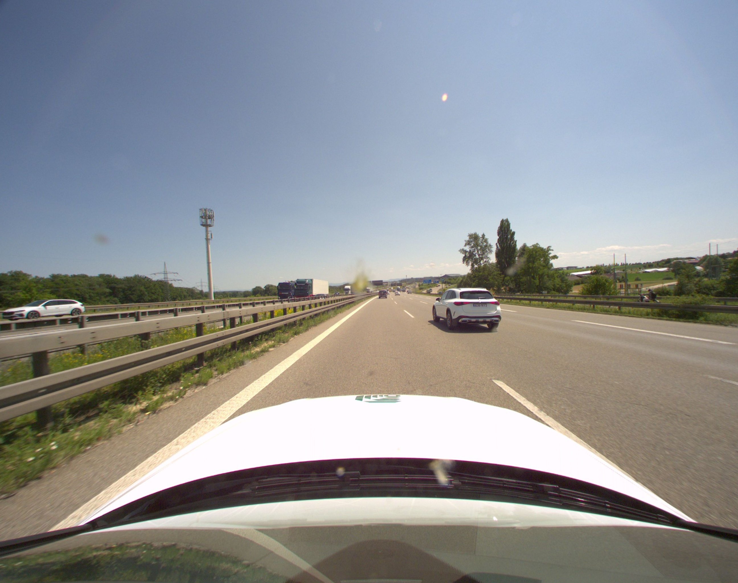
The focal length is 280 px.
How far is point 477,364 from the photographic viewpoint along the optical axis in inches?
223

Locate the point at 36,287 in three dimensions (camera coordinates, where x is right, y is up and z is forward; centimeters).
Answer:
(-4714, 31, 3851)

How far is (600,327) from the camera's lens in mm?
10692

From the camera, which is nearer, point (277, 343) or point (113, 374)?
point (113, 374)

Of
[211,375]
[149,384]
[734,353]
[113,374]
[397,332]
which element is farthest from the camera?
[397,332]

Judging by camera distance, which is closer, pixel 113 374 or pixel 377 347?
pixel 113 374

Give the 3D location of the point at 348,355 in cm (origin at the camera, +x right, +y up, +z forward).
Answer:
(-62, -154, 658)

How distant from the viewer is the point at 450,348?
728 centimetres

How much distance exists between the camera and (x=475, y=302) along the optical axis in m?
9.02

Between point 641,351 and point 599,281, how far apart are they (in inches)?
1764

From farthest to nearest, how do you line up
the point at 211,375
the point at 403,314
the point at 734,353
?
the point at 403,314 > the point at 734,353 > the point at 211,375

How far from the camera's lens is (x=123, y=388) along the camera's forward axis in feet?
14.0

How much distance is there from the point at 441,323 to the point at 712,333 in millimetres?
8741

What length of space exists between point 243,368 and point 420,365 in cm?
360

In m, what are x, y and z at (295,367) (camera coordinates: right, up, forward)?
(-1.60, -1.56, 5.58)

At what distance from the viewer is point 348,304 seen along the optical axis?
2895 centimetres

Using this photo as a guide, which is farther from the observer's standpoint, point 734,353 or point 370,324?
point 370,324

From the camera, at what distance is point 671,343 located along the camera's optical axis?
295 inches

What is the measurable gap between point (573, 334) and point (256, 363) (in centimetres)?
983

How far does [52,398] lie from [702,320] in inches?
774

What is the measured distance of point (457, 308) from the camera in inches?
387

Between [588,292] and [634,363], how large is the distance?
45873 millimetres

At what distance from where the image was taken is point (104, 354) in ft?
17.5
